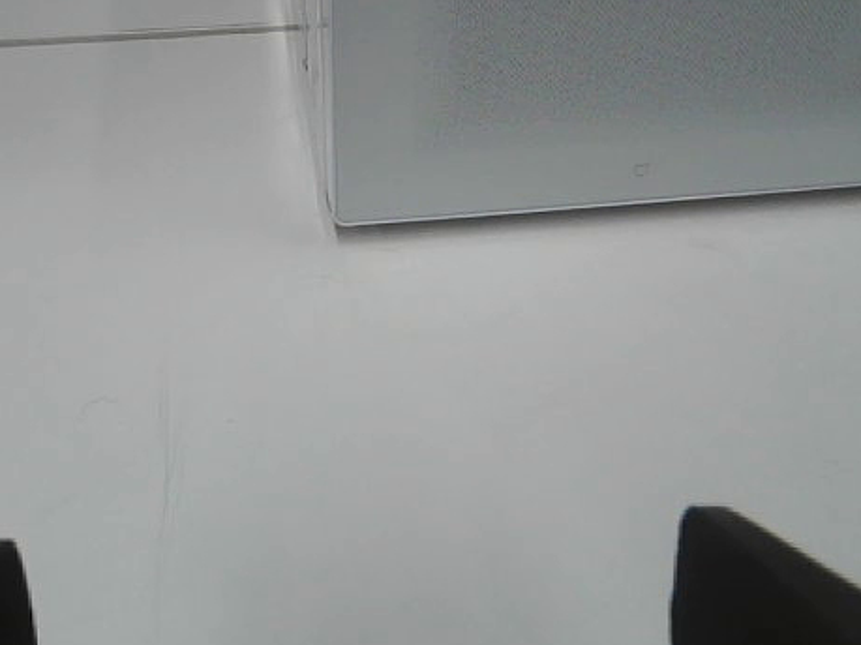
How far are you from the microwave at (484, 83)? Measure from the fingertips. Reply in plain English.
Around 39.7cm, I'd say.
